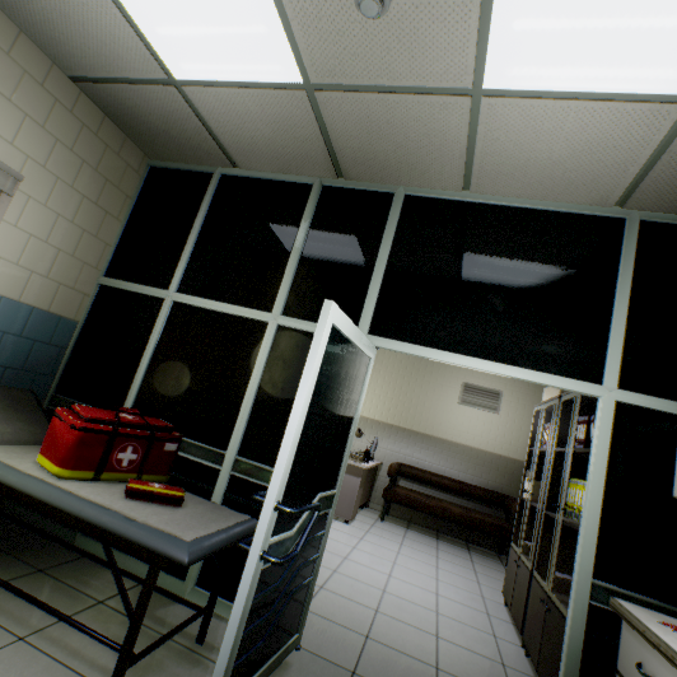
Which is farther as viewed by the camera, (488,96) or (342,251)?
(342,251)

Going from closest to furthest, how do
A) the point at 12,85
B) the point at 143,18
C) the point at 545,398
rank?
the point at 143,18
the point at 12,85
the point at 545,398

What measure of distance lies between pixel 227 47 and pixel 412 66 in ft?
3.61

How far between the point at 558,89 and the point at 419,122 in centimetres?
77

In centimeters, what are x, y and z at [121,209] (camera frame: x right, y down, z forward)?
(-202, -121, 374)

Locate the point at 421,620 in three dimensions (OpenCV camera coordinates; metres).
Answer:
(0.71, 2.39, 3.54)

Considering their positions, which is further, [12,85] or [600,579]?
[12,85]

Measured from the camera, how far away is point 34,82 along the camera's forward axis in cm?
282

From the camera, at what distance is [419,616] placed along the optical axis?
360 centimetres

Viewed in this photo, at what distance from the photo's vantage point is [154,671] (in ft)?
6.74

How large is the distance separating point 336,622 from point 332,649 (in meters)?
0.37

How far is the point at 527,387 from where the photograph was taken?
7623 mm

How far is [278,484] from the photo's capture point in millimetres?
1906

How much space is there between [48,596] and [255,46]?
133 inches

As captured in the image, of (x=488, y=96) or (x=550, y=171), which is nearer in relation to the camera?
(x=488, y=96)

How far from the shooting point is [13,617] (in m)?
2.13

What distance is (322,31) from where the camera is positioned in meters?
2.07

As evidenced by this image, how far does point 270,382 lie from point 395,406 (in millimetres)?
5362

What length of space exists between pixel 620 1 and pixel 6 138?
11.8 feet

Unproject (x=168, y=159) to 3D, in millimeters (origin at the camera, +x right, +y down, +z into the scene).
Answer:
(-1609, -1699, 3796)

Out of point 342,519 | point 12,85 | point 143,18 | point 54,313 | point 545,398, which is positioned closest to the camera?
point 143,18

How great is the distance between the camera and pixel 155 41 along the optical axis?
2.43m

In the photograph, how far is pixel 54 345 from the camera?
11.2 ft
